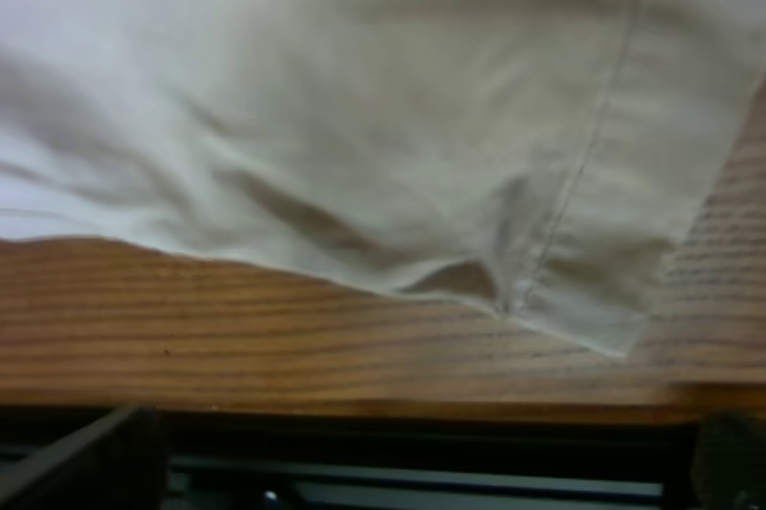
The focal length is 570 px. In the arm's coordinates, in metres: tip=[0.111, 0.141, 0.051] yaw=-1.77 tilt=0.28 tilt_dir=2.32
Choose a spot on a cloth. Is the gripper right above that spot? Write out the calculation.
Cloth: at (404, 104)
Spot straight below the gripper: (473, 220)
Gap right in the image ≈ -0.018 m
Gap up in the image ≈ 0.029 m
Image right, in the arm's axes = (cos(yaw), sin(yaw)) = (cos(-1.77), sin(-1.77)) = (-0.198, -0.980)
Image up, in the arm's axes = (-sin(yaw), cos(yaw)) = (0.980, -0.198)
Move = gap right · image right + gap up · image up = -0.018 · (-0.198, -0.980) + 0.029 · (0.980, -0.198) = (0.032, 0.012) m
New position = tip + move = (0.111, 0.141) + (0.032, 0.012) = (0.143, 0.153) m
Length of the move = √(0.032² + 0.012²) = 0.034 m
Lined up (within 0.02 m)? 0.034 ≥ 0.02, so no
